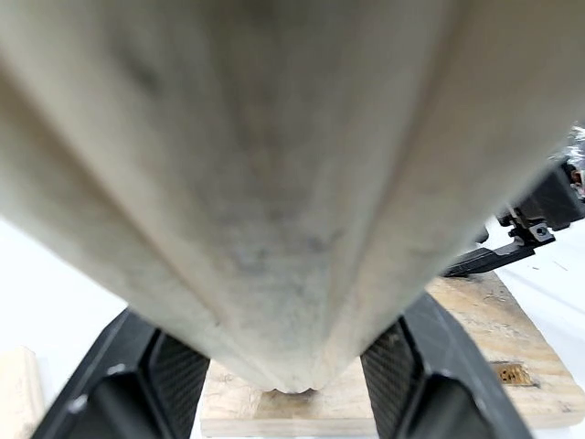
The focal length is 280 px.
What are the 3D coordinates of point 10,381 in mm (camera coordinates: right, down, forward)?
(-137, 72, 131)

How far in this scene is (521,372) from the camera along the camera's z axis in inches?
5.91

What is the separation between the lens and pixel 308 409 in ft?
0.355

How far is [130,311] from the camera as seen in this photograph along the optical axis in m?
0.063

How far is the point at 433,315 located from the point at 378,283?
0.019 metres

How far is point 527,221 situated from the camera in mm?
201

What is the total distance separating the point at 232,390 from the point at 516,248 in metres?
0.230

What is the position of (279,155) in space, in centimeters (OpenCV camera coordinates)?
(-0.2, -1.0, 3.3)

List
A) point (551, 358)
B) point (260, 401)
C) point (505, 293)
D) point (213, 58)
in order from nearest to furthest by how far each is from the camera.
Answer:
point (213, 58)
point (260, 401)
point (551, 358)
point (505, 293)

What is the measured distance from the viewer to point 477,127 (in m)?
0.032

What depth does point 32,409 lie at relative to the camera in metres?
0.125

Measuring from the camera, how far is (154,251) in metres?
0.045

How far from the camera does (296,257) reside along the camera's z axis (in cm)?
4.5

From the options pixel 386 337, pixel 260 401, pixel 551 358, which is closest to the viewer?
pixel 386 337

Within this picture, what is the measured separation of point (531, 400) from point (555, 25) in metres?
0.178

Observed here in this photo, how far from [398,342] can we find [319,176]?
0.043 meters

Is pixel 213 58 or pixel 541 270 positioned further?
pixel 541 270

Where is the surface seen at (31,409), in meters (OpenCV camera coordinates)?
(-0.121, 0.081, 0.125)

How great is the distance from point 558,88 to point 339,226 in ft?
0.094

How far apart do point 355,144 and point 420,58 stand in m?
0.010

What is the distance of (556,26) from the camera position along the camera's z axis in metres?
0.026

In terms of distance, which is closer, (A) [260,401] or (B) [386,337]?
(B) [386,337]

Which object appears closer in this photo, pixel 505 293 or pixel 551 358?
pixel 551 358
